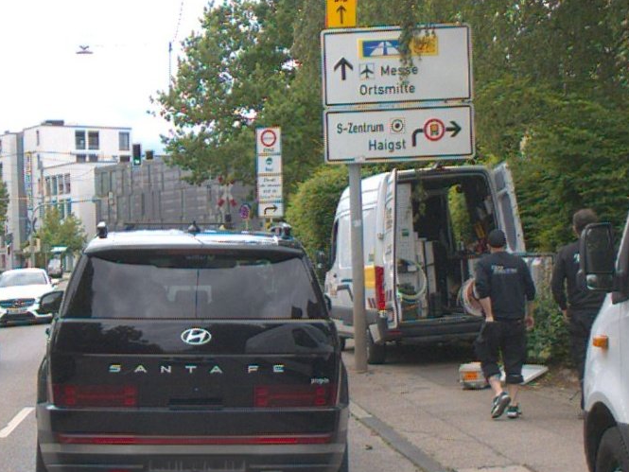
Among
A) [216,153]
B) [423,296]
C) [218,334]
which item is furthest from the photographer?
[216,153]

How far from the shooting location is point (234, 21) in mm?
62724

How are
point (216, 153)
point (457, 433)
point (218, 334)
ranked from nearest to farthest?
point (218, 334), point (457, 433), point (216, 153)

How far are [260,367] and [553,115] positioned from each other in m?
10.4

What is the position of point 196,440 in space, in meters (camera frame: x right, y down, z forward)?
(-0.65, 1.06, 8.29)

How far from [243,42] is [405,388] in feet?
146

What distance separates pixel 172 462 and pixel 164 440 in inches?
10.4

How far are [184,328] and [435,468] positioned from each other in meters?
3.69

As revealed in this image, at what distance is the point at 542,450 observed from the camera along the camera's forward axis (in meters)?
11.9

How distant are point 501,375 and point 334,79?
7.42 m

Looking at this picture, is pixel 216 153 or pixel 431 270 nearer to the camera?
pixel 431 270

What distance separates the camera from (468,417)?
47.2 feet

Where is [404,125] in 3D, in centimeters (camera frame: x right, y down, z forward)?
(120, -142, 2070)

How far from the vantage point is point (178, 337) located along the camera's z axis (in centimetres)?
825

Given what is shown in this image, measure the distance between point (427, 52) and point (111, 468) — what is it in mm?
13183

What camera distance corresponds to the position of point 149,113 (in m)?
60.2

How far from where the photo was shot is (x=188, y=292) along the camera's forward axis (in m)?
8.41

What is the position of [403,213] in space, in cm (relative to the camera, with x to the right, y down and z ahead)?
(121, -29, 2113)

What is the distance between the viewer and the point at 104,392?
27.2 feet

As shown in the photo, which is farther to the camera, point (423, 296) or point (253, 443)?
point (423, 296)

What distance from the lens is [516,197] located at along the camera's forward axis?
66.6ft

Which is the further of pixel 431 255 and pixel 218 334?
pixel 431 255

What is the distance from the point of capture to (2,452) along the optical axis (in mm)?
12299
